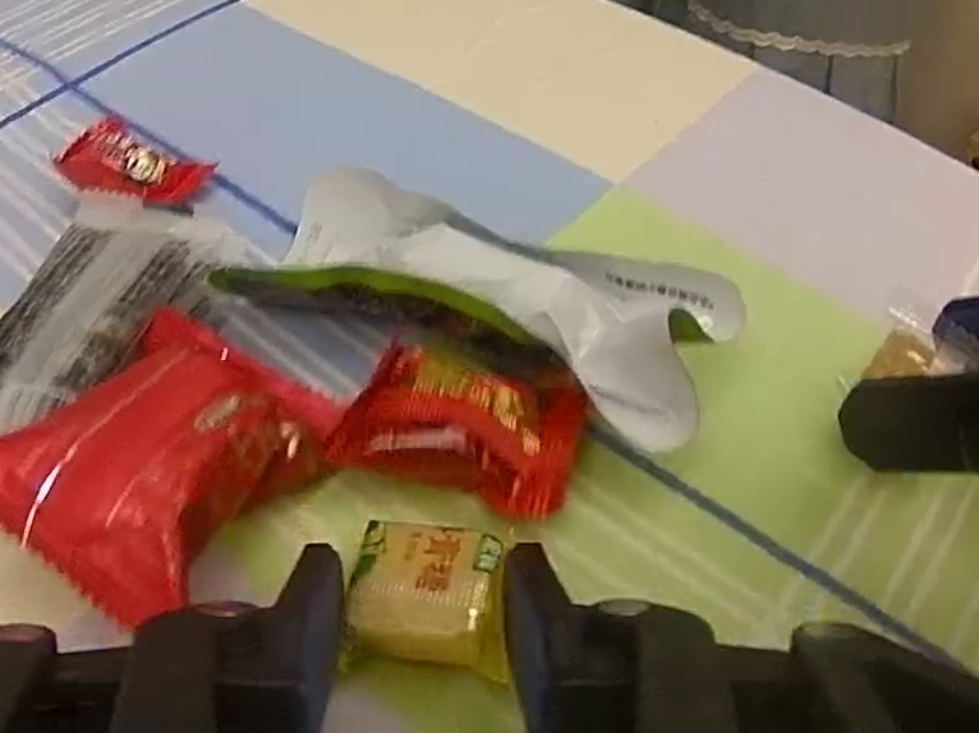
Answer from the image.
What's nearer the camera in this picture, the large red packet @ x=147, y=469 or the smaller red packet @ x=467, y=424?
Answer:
The large red packet
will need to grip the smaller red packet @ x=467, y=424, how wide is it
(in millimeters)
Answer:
~25 millimeters
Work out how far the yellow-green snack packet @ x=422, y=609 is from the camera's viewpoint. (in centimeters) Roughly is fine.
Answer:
~15 centimeters
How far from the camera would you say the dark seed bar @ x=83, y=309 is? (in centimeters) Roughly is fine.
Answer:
~20 centimeters
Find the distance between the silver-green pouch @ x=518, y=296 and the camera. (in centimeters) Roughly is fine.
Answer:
~19 centimeters
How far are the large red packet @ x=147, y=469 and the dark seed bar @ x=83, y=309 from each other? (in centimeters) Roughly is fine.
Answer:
~6 centimeters
